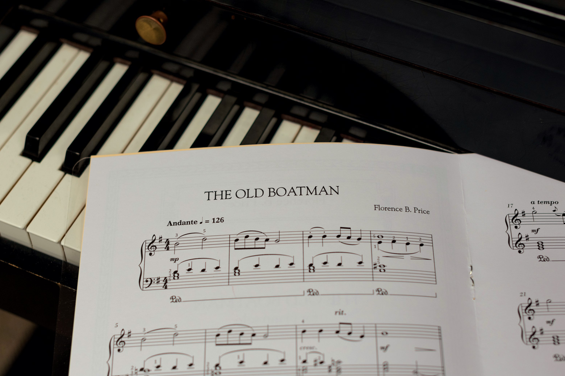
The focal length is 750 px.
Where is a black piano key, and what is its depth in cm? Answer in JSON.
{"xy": [104, 119], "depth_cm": 50.3}
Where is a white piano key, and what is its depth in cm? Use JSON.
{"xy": [11, 158], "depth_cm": 50.0}
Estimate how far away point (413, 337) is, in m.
0.410
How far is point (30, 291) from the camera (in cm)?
50.0
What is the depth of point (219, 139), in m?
0.504
